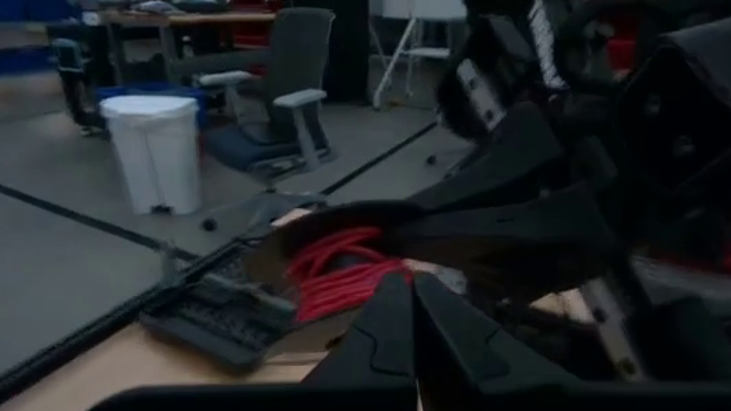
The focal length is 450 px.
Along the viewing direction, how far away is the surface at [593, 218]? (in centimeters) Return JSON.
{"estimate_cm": 15.6}
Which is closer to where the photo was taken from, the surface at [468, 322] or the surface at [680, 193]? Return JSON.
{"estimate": "surface at [468, 322]"}
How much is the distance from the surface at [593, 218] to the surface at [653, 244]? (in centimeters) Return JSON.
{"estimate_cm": 4.3}
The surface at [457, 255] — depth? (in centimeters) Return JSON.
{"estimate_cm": 16.0}
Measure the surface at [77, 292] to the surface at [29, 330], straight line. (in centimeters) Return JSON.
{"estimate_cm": 24.3}
